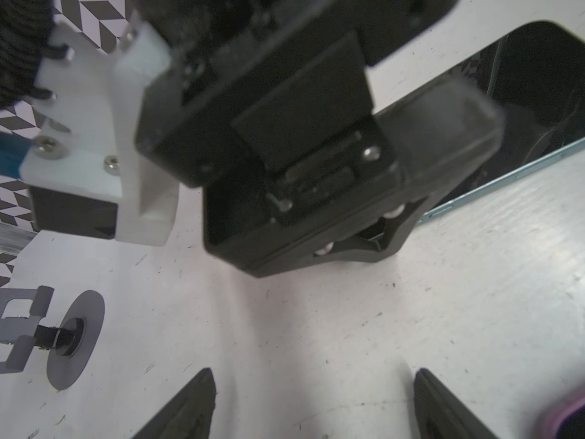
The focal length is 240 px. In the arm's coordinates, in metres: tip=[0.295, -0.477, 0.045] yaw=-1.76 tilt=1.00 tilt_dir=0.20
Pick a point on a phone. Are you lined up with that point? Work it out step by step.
Phone: pixel (564, 93)
Spot straight below the gripper: (336, 376)
Offset right in the picture ≈ 0.115 m
Offset up in the picture ≈ 0.106 m
Picture right, in the arm's axes = (cos(yaw), sin(yaw)) = (cos(-1.76), sin(-1.76)) = (-0.188, -0.982)
Picture up, in the arm's axes = (-sin(yaw), cos(yaw)) = (0.982, -0.188)
Move = offset right × picture right + offset up × picture up = 0.115 × (-0.188, -0.982) + 0.106 × (0.982, -0.188) = (0.082, -0.133) m
Goal = tip + move = (0.295, -0.477) + (0.082, -0.133) = (0.377, -0.610) m
Distance to move = √(0.082² + (-0.133)²) = 0.156 m
Lined up (within 0.02 m)? 0.156 ≥ 0.02, so no
